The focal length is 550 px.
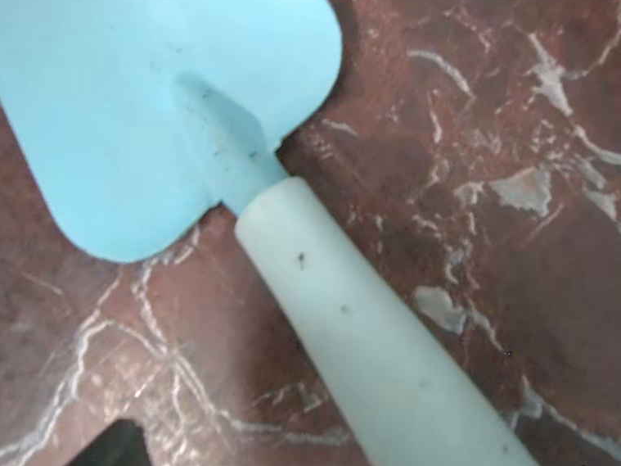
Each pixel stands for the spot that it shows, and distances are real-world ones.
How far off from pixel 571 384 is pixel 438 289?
3.5 cm

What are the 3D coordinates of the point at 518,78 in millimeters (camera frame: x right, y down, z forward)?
(49, -34, 121)

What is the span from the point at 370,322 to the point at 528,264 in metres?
0.042

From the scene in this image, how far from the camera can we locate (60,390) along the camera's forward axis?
0.469 ft

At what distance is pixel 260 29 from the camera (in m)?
0.124

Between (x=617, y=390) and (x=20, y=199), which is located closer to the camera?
(x=617, y=390)

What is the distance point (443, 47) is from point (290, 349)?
75mm

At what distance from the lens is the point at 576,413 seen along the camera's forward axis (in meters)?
0.123

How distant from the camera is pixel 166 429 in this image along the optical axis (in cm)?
13.9

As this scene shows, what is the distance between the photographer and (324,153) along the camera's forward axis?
13.0cm

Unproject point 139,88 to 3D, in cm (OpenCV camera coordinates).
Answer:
(-3.9, -3.2, 13.3)

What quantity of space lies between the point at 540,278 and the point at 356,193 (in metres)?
0.046

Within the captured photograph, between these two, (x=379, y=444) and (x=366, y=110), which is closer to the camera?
(x=379, y=444)

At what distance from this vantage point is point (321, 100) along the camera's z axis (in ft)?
0.400

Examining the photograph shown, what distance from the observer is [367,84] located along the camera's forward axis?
0.419 ft

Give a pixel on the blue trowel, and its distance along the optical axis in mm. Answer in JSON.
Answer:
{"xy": [129, 32], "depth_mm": 132}

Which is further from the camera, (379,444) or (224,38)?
(224,38)

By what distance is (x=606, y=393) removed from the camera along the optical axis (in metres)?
0.121
